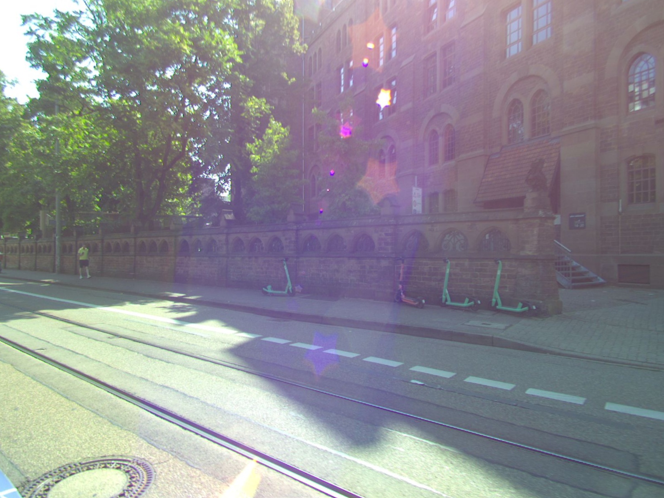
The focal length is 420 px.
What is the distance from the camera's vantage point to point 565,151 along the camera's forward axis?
666 inches

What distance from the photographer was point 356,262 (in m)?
12.0

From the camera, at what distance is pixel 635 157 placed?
1543 cm

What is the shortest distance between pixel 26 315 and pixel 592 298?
14468 millimetres

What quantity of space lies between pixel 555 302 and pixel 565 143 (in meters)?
10.5

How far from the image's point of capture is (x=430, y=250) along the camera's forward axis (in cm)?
1070

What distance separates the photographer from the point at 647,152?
15022mm

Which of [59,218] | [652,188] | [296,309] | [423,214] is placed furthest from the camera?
[59,218]

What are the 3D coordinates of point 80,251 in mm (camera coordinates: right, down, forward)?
(-13199, 140, 21000)

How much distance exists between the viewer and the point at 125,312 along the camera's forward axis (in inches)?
402

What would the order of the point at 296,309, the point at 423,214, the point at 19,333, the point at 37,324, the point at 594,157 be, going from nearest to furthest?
the point at 19,333
the point at 37,324
the point at 296,309
the point at 423,214
the point at 594,157

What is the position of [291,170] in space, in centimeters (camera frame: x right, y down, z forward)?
(-167, -312, 1684)

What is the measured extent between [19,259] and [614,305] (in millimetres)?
36001

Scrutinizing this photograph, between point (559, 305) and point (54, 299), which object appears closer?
point (559, 305)

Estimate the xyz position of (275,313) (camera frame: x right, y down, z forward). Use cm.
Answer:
(-141, 155, 1031)

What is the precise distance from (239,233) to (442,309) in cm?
805

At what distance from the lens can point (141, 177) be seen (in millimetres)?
20989

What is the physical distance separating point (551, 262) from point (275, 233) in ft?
26.8

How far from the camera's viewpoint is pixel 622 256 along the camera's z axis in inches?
609

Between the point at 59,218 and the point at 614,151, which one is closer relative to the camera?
the point at 614,151

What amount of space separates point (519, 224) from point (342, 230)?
4.74 metres

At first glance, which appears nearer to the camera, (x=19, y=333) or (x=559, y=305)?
(x=19, y=333)

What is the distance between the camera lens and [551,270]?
357 inches
